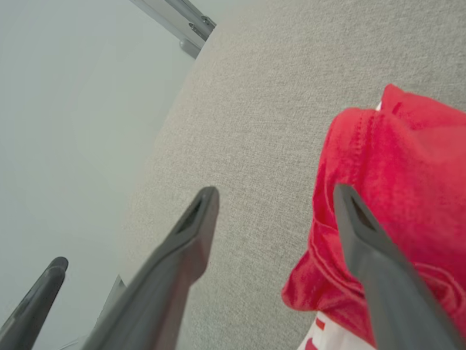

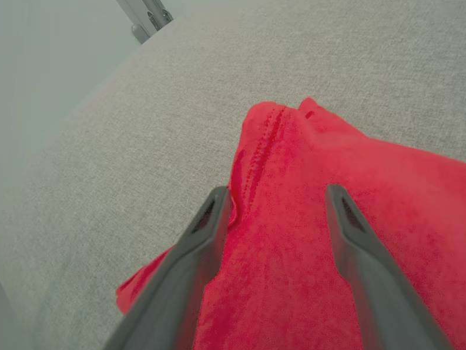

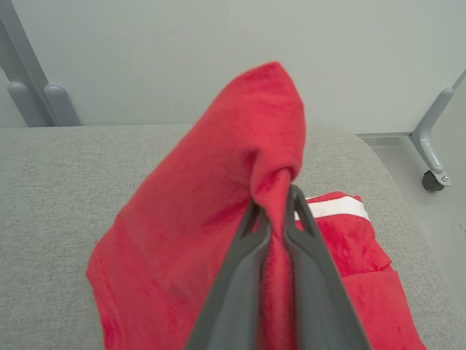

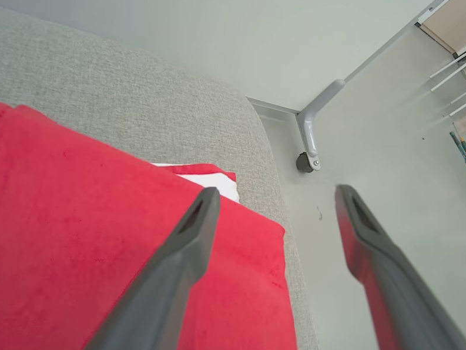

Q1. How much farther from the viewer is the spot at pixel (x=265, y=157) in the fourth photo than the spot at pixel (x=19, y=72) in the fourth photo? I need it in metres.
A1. ~0.102 m

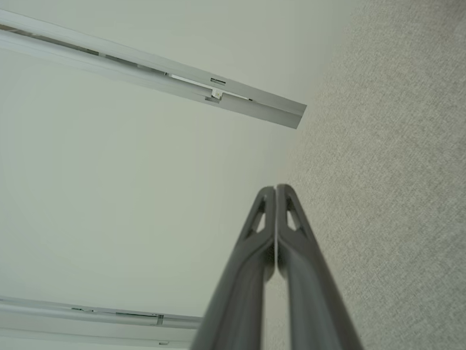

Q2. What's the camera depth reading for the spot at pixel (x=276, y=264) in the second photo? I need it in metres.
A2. ~0.124 m

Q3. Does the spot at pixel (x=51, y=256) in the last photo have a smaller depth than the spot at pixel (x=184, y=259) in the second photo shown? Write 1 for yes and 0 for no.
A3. 0

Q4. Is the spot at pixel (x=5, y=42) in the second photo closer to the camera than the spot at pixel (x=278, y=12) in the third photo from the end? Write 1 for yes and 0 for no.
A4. 0

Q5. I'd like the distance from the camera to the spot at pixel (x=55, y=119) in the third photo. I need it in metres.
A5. ~0.660 m

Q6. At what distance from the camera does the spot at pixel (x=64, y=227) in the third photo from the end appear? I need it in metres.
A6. ~0.271 m

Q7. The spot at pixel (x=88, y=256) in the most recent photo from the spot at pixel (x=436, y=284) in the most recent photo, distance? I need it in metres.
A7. ~1.145 m

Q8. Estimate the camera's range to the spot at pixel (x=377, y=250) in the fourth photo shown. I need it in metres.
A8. ~0.072 m

